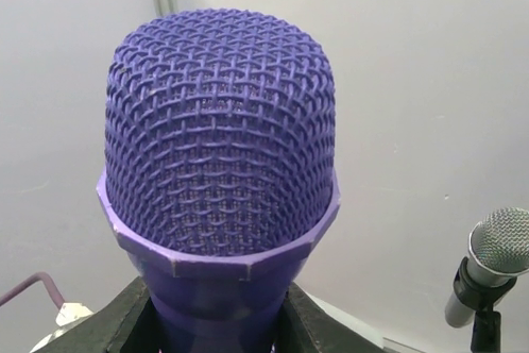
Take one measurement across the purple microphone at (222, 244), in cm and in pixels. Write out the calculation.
Actual size ≈ 3.5 cm
Edges: (126, 250), (319, 240)
Size in the image = sqrt((319 - 126)^2 + (250 - 240)^2) = 193 px
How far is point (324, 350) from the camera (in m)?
0.086
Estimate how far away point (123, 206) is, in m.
0.082
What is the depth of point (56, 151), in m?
0.740
